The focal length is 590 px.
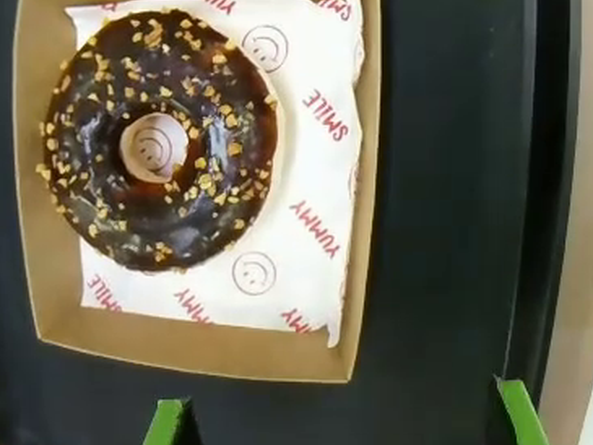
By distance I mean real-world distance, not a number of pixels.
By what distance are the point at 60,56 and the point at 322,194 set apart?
117 mm

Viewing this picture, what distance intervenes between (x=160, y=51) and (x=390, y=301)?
5.11 inches

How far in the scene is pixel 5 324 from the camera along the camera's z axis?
26.7 centimetres

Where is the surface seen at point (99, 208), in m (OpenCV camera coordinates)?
(-0.072, -0.005, 0.207)

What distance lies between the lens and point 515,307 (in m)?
0.225

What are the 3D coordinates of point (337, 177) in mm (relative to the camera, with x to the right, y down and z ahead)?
(15, -17, 223)

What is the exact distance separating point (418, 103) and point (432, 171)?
2.6cm

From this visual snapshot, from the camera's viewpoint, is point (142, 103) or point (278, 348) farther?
point (278, 348)

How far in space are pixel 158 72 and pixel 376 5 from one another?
0.081 m

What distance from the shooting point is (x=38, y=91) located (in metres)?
0.210

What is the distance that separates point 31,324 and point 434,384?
0.624 ft

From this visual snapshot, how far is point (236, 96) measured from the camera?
0.192m

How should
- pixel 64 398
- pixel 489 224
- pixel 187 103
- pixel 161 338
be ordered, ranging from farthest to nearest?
pixel 64 398 → pixel 161 338 → pixel 489 224 → pixel 187 103

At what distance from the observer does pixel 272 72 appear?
0.216 m

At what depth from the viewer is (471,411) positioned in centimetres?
23.9

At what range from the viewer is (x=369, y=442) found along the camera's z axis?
24.9 cm

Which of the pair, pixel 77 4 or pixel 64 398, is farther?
pixel 64 398

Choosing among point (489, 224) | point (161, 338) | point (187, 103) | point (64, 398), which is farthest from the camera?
point (64, 398)

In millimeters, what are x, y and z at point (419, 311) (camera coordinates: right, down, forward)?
(50, 36, 232)

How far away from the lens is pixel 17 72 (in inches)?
7.97

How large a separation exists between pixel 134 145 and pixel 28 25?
0.067 metres

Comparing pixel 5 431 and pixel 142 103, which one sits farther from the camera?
pixel 5 431

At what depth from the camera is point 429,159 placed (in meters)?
0.217
